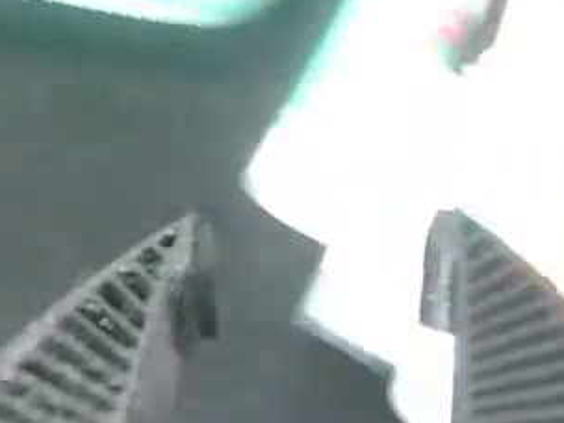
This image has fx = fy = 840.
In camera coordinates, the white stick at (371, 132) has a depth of 192 mm.
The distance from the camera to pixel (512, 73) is 198 mm.
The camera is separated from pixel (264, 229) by 184 mm.
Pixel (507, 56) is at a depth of 199 mm.
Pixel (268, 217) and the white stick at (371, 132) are 32 mm apart.
